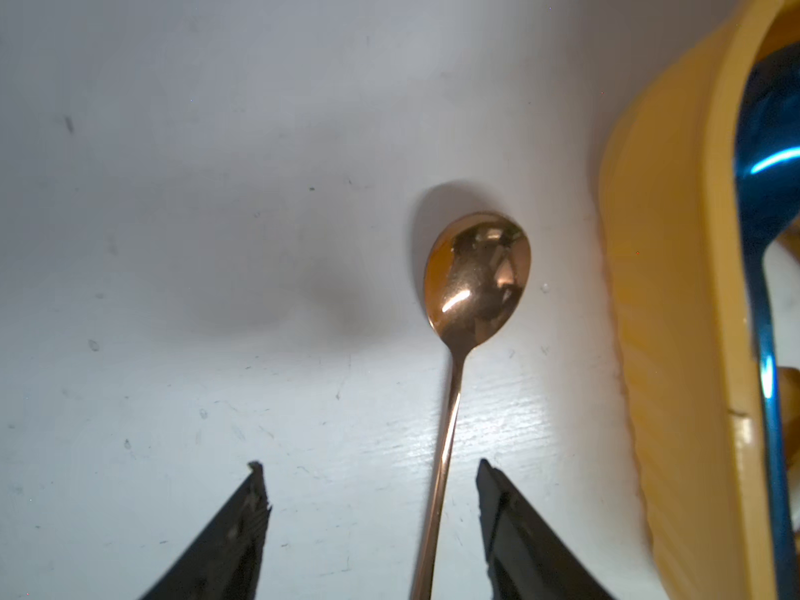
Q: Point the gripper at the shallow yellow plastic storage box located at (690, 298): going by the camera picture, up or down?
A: up
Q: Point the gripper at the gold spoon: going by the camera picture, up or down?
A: up
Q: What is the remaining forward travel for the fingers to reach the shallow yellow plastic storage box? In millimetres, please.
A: 16 millimeters
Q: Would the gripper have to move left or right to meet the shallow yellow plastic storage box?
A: right
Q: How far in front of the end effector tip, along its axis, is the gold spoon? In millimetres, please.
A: 50 millimeters
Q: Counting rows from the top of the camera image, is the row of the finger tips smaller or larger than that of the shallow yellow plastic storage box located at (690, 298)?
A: larger
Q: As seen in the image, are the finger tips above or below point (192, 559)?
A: above
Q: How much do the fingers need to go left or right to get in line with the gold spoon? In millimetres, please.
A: 38 millimeters to the right
